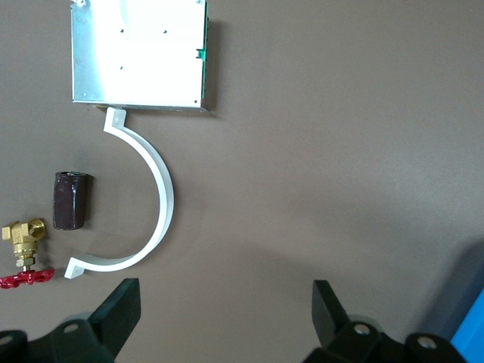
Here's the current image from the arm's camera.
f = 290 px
1. Was the camera aimed too far right to have the red handle centred?
Yes.
2. Taking min over x of the image's centre point and the red handle, which would be picked, the object or the centre?
The object.
